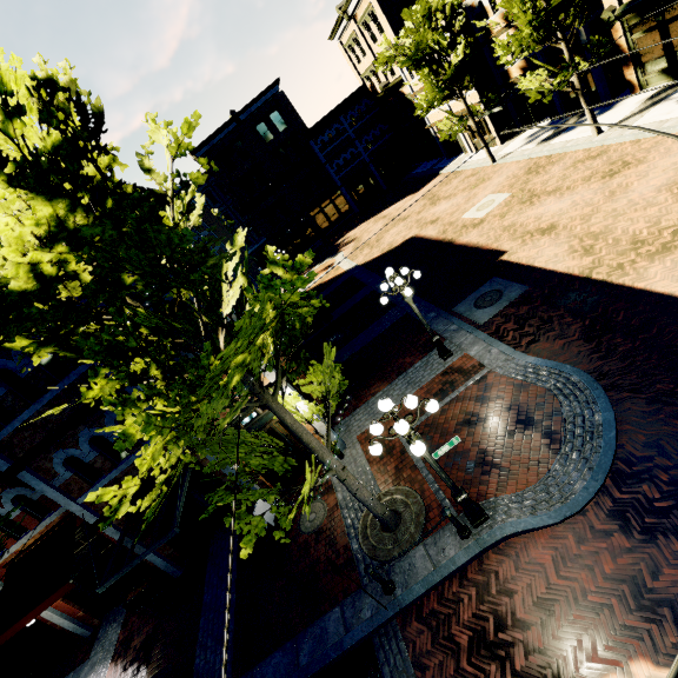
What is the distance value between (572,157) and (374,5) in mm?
21794

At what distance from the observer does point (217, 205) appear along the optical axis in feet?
145

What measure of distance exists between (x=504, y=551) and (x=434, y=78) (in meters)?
25.0

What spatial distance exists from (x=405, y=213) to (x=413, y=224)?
13.0 feet

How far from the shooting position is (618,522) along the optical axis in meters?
6.49

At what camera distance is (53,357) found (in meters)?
9.68

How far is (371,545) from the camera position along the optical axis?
8.87m

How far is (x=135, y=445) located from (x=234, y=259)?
7197mm

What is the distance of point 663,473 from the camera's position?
21.8 ft

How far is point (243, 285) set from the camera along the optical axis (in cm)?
702

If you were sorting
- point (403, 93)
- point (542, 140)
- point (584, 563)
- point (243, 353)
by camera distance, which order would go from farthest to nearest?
1. point (403, 93)
2. point (542, 140)
3. point (584, 563)
4. point (243, 353)

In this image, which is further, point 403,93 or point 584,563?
point 403,93

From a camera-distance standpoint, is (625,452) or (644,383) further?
(644,383)

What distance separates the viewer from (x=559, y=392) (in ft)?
29.7

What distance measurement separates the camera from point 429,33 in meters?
20.8

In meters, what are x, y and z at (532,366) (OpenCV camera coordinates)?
(5.12, 0.73, 10.06)

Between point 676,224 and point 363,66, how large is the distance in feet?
119

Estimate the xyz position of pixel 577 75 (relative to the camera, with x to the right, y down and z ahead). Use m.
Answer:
(10.87, -12.01, 17.46)

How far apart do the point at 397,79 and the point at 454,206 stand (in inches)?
669

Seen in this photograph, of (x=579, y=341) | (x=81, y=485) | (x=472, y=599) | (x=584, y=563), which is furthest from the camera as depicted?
(x=81, y=485)

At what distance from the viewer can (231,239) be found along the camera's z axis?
88.3 ft

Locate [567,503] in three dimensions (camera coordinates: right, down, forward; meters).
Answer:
(4.29, 3.08, 7.11)
